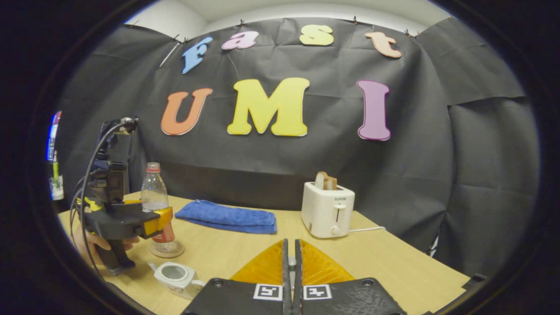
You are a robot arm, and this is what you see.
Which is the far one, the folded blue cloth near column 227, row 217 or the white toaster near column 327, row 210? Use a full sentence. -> Of the folded blue cloth near column 227, row 217 and the white toaster near column 327, row 210, the more remote from the camera is the folded blue cloth.
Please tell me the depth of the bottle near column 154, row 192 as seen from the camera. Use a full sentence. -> The distance from the camera to the bottle near column 154, row 192 comes out to 26.0 centimetres.
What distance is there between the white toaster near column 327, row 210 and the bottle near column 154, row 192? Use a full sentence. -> Measured in 3D, the distance from the white toaster near column 327, row 210 to the bottle near column 154, row 192 is 44.2 centimetres.
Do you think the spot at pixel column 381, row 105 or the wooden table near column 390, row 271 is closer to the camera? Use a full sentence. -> The nearer to the camera, of the spot at pixel column 381, row 105 and the wooden table near column 390, row 271, is the wooden table near column 390, row 271.
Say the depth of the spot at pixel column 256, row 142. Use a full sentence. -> The depth of the spot at pixel column 256, row 142 is 75.7 centimetres.
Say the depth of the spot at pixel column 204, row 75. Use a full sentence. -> Looking through the camera, the spot at pixel column 204, row 75 is about 80.6 centimetres away.
